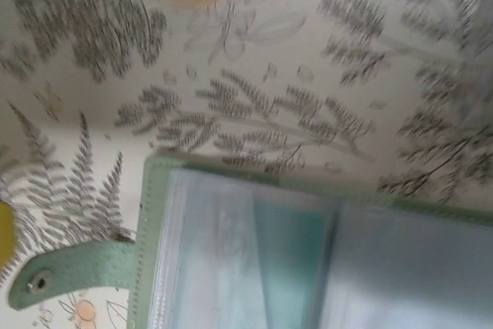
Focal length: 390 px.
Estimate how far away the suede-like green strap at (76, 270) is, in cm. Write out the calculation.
True span ≈ 4.9 cm
Edges: (13, 283), (135, 260)
Apparent span = √((135 - 13)² + (283 - 260)²) = 124 px
Distance = focal length · true span / apparent span = 390 · 4.9 / 124 = 15.4 cm
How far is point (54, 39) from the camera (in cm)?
17.9
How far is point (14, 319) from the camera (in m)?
0.20
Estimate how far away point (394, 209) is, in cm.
14.1
